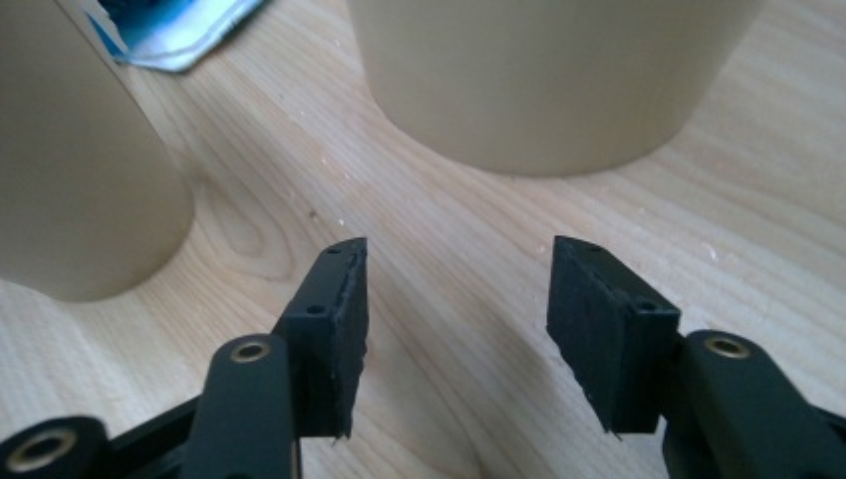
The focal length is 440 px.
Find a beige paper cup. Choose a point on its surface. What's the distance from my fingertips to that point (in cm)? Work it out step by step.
Where the fingertips would meet: pixel (456, 264), depth ~ 11.2 cm
Beige paper cup: pixel (539, 86), depth ~ 11.7 cm
Forward = object depth - fingertip depth = 11.7 - 11.2 = 0.5 cm
Right of the fingertips ~ 2.3 cm
Down from the fingertips ~ -4.8 cm
Straight-line distance = sqrt(forward**2 + right**2 + down**2) = sqrt(0.5**2 + 2.3**2 + (-4.8)**2) = 5.3 cm
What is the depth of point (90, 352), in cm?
12.0
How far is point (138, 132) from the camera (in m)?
0.114
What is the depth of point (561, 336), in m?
0.101
